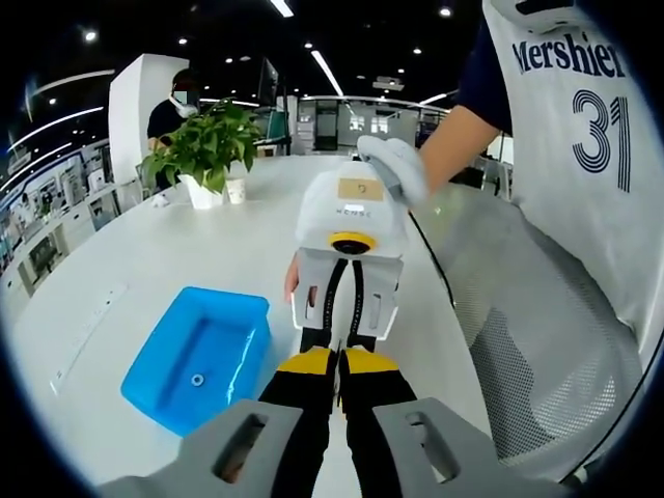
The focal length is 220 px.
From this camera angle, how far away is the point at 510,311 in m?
0.215

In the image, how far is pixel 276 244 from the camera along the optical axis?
16.87 inches

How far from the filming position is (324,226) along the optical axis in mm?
119

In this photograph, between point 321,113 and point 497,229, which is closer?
point 497,229

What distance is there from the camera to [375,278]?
169mm

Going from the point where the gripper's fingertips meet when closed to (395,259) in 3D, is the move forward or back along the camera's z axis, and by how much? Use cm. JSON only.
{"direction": "forward", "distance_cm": 5.3}

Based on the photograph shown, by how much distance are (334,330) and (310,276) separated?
0.114m

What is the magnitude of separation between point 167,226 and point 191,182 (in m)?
0.156

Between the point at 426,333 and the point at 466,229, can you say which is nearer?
the point at 426,333

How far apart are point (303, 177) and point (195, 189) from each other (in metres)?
0.491

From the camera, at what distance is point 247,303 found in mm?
225

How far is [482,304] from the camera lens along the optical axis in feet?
0.868

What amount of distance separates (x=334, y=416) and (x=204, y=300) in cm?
20.1

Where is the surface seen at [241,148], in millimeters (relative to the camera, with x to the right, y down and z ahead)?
(-264, -284, 524)

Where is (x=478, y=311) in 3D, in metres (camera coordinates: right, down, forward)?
(0.211, 0.090, 0.265)

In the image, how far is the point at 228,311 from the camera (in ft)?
0.780

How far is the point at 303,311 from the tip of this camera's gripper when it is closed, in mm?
60

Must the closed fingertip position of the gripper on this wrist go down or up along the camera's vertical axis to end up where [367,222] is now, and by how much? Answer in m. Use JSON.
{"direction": "up", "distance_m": 0.073}

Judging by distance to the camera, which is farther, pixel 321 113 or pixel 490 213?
pixel 321 113

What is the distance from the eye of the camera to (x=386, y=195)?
117mm

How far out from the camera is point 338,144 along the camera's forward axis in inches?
222.63

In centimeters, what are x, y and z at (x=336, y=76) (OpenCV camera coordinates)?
(1.8, -427.4, 412.3)

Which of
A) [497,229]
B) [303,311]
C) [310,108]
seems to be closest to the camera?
[303,311]

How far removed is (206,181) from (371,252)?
0.566 meters

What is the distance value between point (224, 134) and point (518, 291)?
0.712 meters

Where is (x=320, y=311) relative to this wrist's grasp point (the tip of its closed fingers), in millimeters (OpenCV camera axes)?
(-16, -11, 51)

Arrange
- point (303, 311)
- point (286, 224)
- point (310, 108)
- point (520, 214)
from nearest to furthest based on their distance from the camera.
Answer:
point (303, 311) < point (520, 214) < point (286, 224) < point (310, 108)
